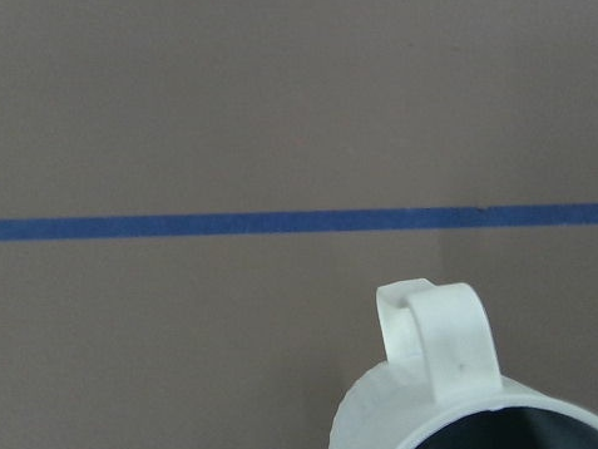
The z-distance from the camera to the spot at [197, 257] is 0.266 m.
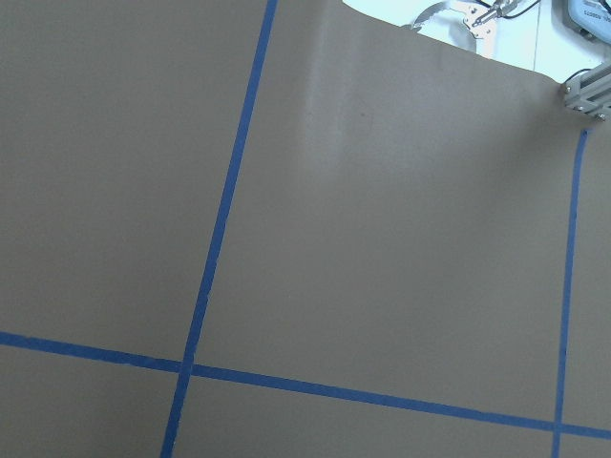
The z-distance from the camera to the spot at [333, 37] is 0.478 m.
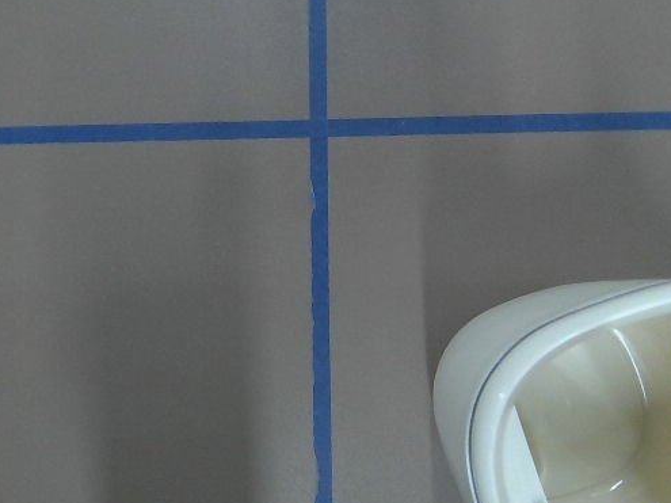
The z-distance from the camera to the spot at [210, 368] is 0.349 m.
